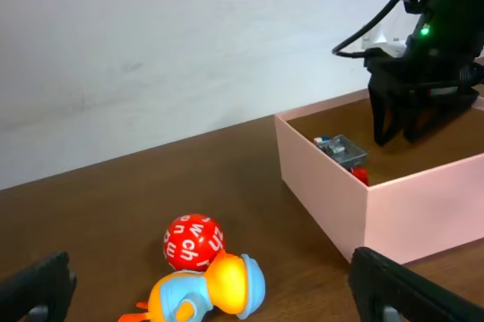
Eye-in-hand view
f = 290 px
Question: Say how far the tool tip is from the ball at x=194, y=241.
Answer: 7.8 in

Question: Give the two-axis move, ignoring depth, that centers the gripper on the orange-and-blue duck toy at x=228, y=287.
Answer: Right by 0.5 in / down by 5.2 in

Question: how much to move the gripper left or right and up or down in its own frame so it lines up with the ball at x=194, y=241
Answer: Left by 0.8 in / down by 4.9 in

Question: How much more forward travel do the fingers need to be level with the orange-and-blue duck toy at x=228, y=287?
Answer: 4.1 in

